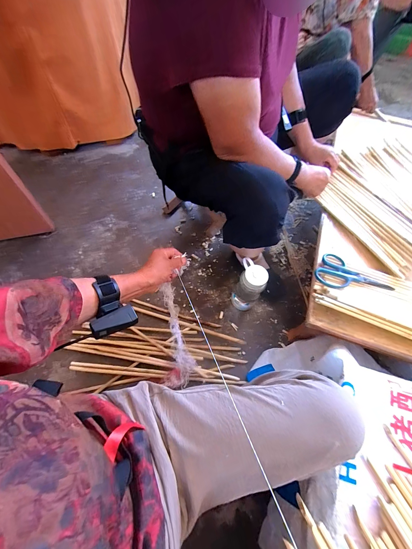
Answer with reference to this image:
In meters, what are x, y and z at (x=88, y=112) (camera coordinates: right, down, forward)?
(-0.538, -0.744, 1.083)

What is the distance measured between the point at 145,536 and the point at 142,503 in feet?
0.09

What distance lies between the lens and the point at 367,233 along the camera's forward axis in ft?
2.03

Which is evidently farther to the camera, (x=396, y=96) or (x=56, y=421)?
(x=396, y=96)

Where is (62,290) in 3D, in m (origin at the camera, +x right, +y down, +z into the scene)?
(-0.195, 0.022, 0.322)

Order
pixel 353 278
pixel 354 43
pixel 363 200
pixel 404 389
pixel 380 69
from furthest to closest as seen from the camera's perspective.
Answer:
pixel 380 69
pixel 354 43
pixel 363 200
pixel 353 278
pixel 404 389

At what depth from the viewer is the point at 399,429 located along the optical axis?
0.38m

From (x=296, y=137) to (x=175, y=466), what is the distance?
0.81 meters

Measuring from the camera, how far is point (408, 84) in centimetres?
131.8

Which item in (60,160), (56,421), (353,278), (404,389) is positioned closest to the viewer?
(56,421)

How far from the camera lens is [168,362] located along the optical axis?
66.8 cm

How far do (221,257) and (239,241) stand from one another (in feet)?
1.10

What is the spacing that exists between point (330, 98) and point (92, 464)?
2.992ft

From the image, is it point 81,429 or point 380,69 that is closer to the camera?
point 81,429

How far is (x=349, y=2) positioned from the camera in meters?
0.85

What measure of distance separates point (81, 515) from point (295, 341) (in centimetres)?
64.2

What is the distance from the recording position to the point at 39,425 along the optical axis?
181mm

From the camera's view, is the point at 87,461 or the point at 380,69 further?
the point at 380,69

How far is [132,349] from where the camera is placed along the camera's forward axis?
2.277 ft

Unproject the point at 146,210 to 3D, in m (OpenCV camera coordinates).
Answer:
(-0.243, -0.264, 0.970)

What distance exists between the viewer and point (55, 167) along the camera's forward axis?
1.10 metres

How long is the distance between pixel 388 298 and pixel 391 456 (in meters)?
0.31

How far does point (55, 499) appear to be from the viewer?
6.23 inches
